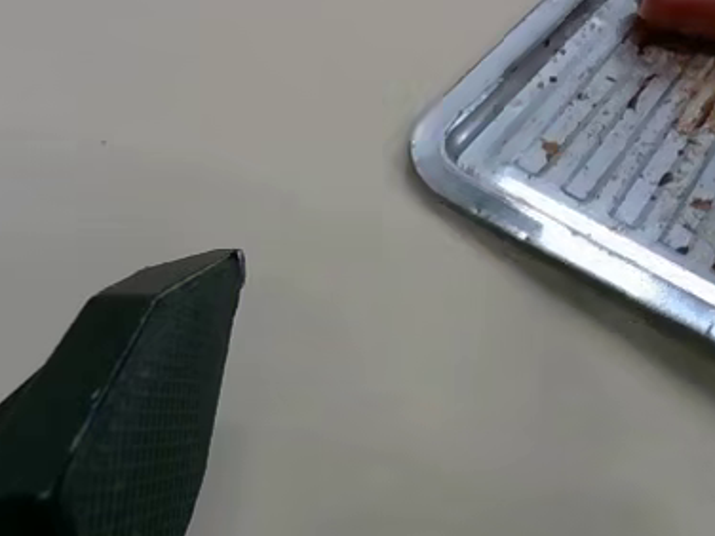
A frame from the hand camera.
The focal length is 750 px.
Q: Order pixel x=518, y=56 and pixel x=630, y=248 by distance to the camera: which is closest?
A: pixel x=630, y=248
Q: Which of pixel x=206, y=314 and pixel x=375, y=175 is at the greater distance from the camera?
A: pixel x=375, y=175
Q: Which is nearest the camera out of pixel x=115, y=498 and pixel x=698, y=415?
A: pixel x=115, y=498
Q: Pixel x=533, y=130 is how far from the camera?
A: about 0.180 m
